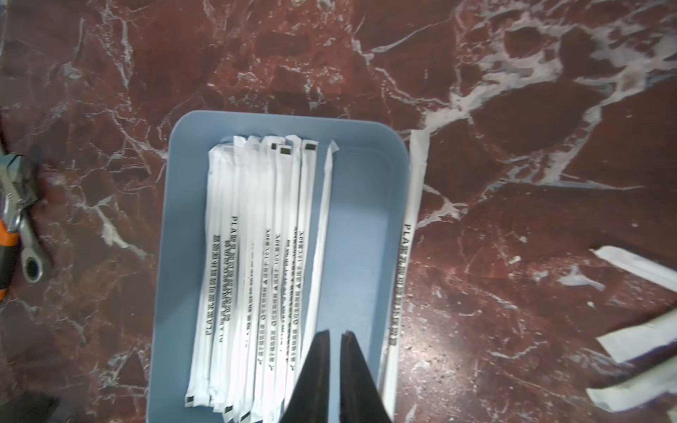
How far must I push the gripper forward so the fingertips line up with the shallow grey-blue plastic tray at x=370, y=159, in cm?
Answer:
12.9cm
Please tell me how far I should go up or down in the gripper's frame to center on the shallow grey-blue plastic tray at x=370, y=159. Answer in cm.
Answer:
Up: 3.5cm
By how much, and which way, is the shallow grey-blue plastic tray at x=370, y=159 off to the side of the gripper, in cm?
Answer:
Right: 2.9cm
